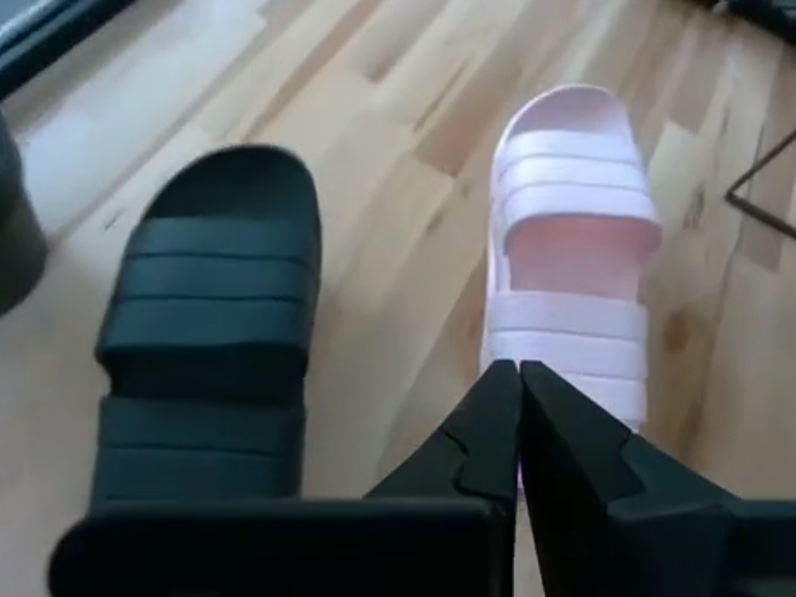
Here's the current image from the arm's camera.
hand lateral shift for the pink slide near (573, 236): 0.046 metres to the right.
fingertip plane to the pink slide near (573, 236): 0.224 metres.
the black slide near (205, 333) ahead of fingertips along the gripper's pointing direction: 0.124 metres.
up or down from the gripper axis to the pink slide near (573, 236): Down.
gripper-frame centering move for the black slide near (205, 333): 0.128 metres to the left, 0.044 metres down.
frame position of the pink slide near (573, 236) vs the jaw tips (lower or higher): Higher.
